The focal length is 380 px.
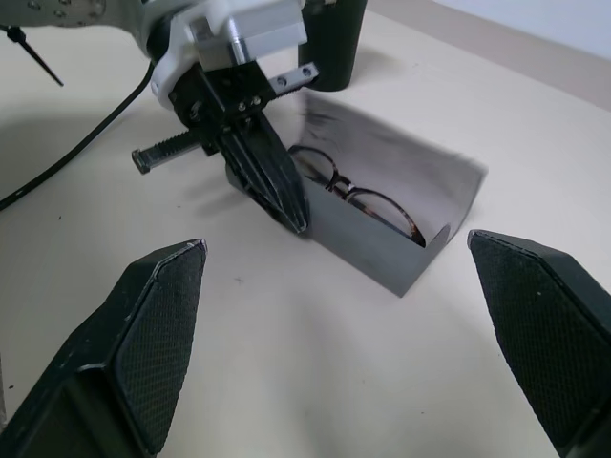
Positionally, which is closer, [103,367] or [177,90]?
[103,367]

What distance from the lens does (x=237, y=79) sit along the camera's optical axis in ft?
0.71

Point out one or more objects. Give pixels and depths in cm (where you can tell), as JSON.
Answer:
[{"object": "glasses", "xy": [359, 197]}, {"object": "case", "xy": [383, 253], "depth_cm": 22.1}]

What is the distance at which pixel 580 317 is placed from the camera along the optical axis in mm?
63

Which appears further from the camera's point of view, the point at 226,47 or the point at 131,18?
the point at 131,18

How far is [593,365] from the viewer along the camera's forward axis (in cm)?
6.1

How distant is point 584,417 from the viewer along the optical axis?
0.207 feet

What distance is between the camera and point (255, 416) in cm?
17.5

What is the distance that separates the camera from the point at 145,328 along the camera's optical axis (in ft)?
0.21

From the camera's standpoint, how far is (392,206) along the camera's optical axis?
0.26m

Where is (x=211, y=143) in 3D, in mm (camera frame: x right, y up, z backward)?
(-55, 54, -238)

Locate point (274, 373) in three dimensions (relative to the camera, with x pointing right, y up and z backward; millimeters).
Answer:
(-12, -73, -190)

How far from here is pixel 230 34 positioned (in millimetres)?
159

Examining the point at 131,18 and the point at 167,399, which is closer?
the point at 167,399

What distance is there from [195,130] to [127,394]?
0.20m

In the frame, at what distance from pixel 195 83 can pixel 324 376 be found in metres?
0.17

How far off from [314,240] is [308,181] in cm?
4.2

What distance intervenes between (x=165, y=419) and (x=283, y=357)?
128 millimetres
